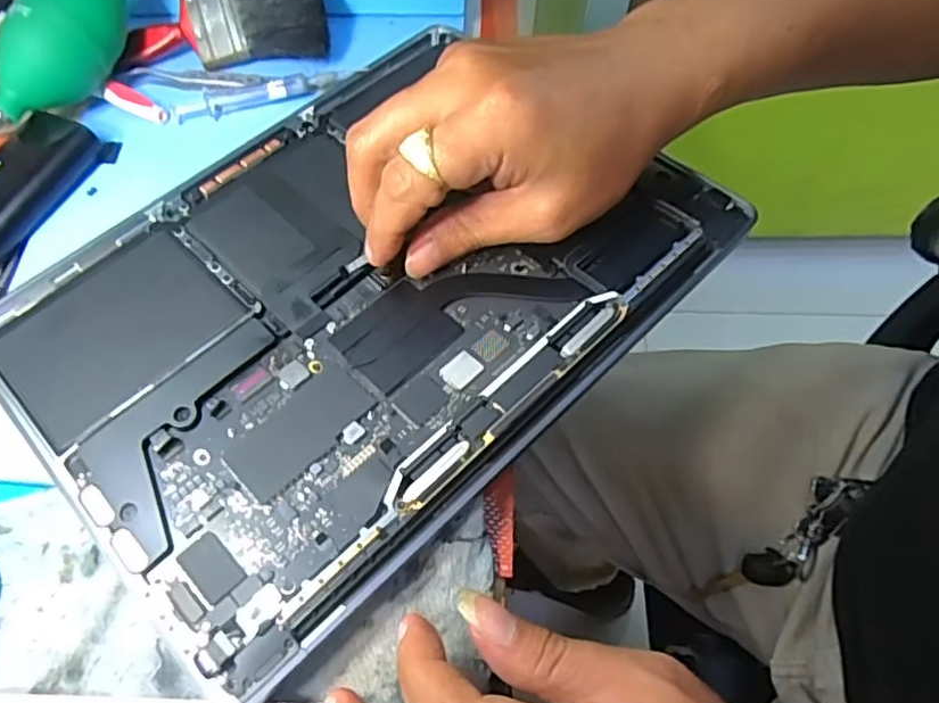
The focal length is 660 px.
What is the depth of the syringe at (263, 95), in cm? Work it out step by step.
Opposite edges: (174, 110), (348, 77)
True size ~ 9.8 cm
Apparent size = sqrt((348 - 174)**2 + (110 - 77)**2) = 177 px
Depth = focal length * true size / apparent size = 660 * 9.8 / 177 = 36.5 cm
